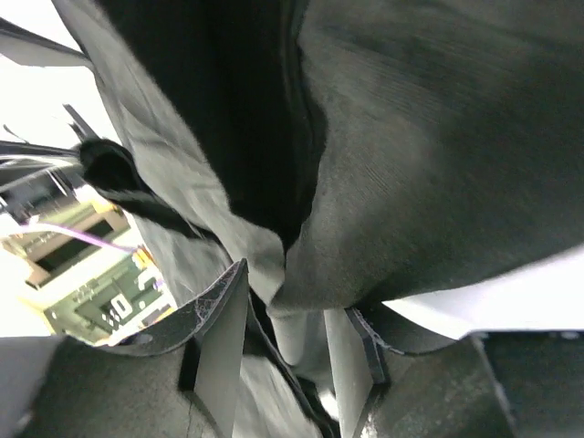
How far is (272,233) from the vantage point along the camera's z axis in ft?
0.490

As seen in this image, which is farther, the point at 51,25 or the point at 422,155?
the point at 51,25

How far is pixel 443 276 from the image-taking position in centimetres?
9.7

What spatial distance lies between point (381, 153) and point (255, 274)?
105mm

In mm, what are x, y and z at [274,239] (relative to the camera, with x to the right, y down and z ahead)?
(-7, 8, 151)

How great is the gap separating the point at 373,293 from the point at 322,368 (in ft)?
0.366

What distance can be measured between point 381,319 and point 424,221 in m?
0.028

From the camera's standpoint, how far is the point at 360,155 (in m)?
0.100

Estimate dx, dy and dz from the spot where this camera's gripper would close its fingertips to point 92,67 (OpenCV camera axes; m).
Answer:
(-0.124, -0.118, 0.075)

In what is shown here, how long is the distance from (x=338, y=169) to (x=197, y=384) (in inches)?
2.77

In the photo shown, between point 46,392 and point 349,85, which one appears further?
point 349,85

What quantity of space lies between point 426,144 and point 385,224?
26 mm

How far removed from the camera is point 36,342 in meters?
0.034

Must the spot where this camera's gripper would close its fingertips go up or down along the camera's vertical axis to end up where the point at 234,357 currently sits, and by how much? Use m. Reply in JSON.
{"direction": "down", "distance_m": 0.020}

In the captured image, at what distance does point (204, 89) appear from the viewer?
0.136 meters

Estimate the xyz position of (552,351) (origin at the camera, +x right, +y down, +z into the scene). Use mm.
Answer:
(25, 12, 33)

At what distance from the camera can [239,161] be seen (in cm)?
15.0

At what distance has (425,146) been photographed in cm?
8.5

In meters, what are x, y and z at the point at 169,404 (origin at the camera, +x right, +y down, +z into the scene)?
(-0.020, 0.030, 0.057)

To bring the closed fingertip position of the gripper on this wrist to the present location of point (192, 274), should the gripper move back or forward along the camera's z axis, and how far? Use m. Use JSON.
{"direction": "forward", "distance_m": 0.139}

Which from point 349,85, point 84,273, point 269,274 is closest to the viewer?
point 349,85

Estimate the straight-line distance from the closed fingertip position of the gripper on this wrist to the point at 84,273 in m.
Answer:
6.226

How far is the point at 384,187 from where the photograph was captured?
0.097 m

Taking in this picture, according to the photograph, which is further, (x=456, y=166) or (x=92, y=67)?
(x=92, y=67)

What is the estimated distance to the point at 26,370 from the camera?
3.2cm

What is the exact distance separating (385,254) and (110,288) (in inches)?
237.88

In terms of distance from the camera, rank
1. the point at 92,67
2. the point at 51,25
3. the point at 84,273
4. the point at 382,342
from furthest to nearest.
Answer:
the point at 84,273, the point at 51,25, the point at 92,67, the point at 382,342
